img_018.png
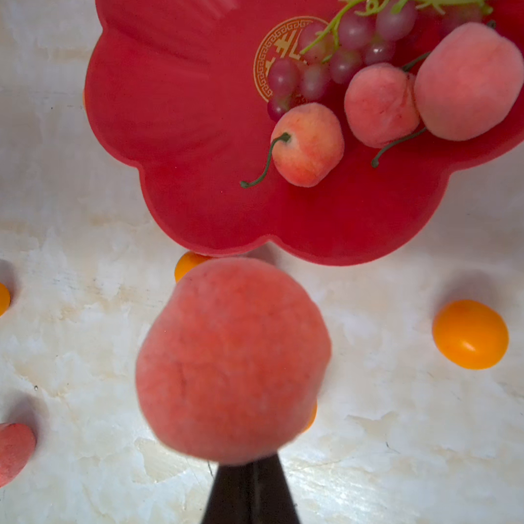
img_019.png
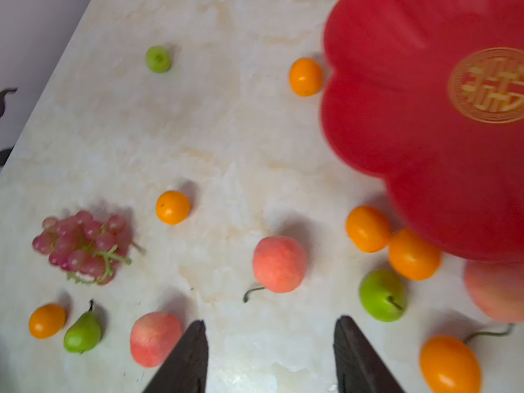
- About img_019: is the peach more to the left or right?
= left
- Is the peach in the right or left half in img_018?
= right
